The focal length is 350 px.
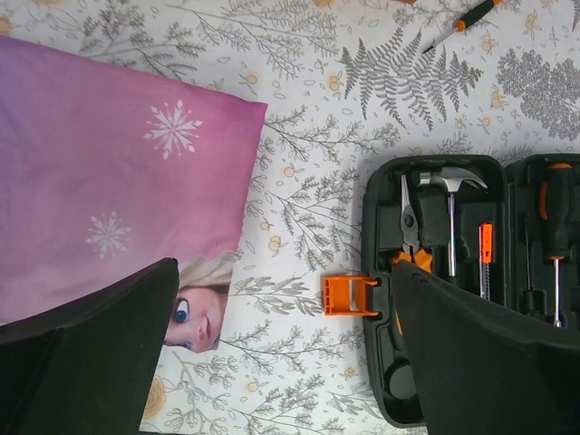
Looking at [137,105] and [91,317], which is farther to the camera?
[137,105]

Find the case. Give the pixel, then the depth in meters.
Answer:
(381, 227), 0.317 meters

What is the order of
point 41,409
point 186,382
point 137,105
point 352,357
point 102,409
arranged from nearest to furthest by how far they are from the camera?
point 41,409 < point 102,409 < point 137,105 < point 186,382 < point 352,357

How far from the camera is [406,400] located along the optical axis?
337mm

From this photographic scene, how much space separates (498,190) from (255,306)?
0.261 meters

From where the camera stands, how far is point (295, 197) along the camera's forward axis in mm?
330

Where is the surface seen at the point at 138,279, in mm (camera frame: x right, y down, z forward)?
(-50, 19, 115)

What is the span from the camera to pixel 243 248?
12.64 inches

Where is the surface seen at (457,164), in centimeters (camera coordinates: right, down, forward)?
(15.7, -5.5, 33.3)

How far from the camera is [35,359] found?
0.066 m

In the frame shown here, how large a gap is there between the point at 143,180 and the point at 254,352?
18.1 centimetres

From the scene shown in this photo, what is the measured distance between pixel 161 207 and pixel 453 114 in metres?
0.300

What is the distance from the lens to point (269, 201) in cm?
32.5

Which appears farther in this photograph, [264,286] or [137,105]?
[264,286]

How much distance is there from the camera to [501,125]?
37.6 centimetres

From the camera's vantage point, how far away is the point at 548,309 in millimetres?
365

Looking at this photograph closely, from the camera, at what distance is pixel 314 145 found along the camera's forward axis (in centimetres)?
33.2

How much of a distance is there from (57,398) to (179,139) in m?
0.221
